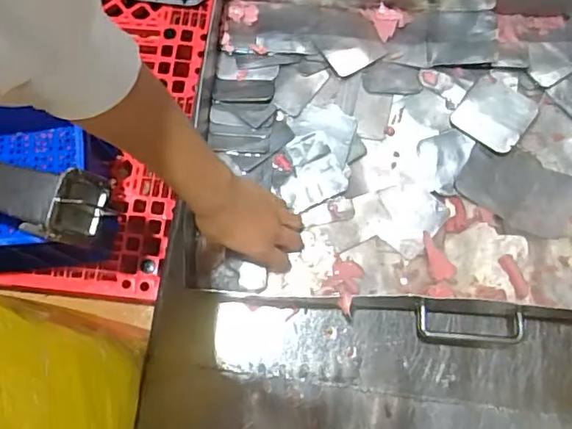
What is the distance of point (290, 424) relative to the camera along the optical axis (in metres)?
0.661

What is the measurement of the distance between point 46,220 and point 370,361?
22.91 inches

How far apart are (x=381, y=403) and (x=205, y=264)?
0.271 metres

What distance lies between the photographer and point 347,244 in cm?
67.0

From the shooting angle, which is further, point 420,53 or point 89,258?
point 89,258

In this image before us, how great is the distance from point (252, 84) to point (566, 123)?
402 mm

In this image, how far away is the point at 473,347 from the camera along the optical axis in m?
0.679

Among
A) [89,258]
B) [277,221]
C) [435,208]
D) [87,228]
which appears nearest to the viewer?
[277,221]

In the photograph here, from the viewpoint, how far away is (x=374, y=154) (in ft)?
2.273

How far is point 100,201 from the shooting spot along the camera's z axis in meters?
0.968

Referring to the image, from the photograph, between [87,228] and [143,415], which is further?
[87,228]

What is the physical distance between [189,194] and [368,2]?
395 millimetres

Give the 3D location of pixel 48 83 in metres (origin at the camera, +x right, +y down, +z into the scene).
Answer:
(-0.162, -0.090, 0.376)

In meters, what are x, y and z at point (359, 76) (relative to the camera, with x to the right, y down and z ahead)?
(0.096, -0.181, 0.718)

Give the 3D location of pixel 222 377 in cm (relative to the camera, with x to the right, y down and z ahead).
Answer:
(-7.8, 20.0, 67.3)

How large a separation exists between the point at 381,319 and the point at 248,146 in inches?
10.76

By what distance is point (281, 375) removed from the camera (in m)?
0.676

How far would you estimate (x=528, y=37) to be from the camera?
72.3 centimetres

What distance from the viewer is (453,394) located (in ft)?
2.181

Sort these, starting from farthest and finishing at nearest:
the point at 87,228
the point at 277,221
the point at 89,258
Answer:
the point at 89,258, the point at 87,228, the point at 277,221

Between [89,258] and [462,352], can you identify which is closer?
[462,352]

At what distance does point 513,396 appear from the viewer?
66.5 centimetres

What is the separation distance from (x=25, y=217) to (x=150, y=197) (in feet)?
1.158
